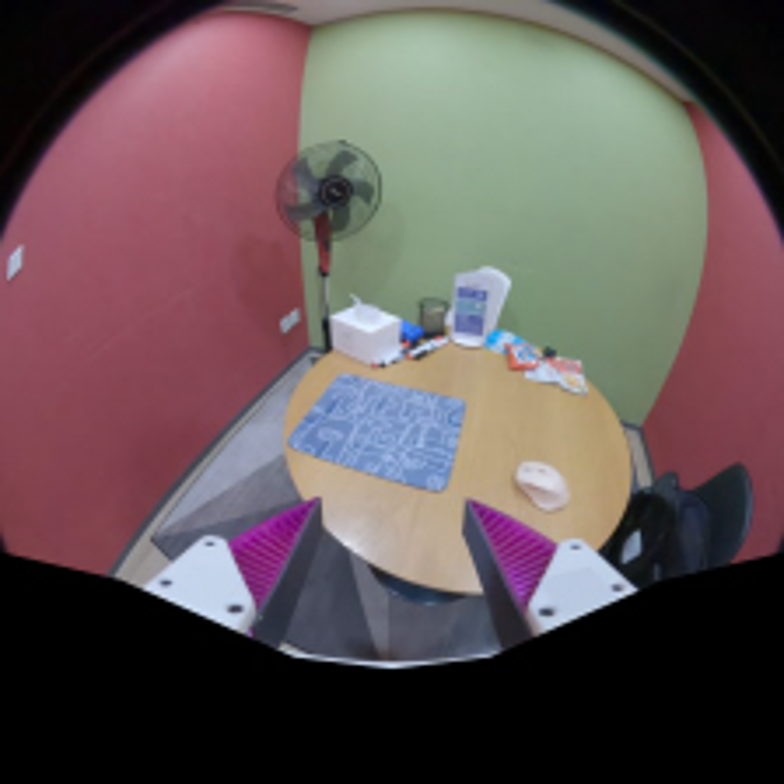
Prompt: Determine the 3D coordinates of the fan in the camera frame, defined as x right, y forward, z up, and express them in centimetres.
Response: -23.6, 98.5, 73.8

